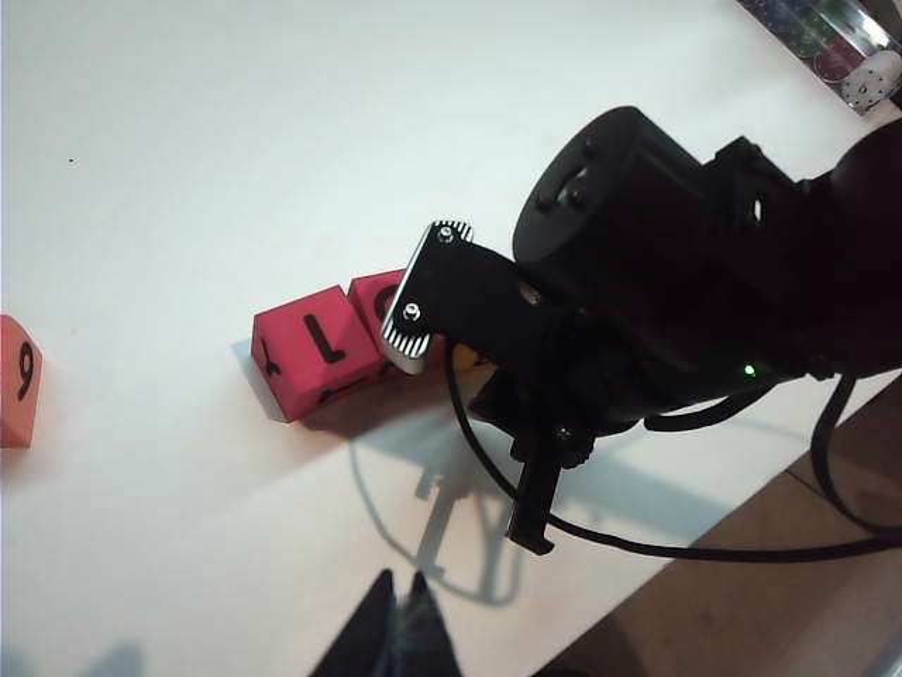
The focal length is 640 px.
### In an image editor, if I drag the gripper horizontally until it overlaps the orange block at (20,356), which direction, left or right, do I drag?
Left.

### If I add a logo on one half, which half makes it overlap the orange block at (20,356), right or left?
Left.

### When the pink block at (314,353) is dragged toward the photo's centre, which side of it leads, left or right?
Right.

